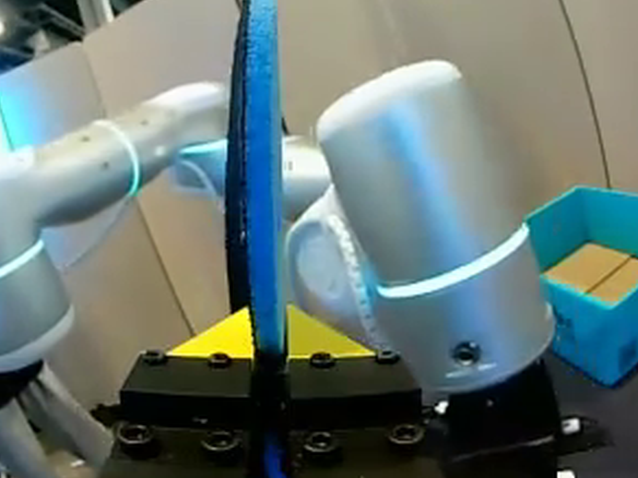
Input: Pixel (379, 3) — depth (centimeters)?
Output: 178.7 cm
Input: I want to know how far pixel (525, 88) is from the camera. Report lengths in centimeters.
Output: 184.2 cm
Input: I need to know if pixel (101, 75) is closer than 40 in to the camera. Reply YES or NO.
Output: NO
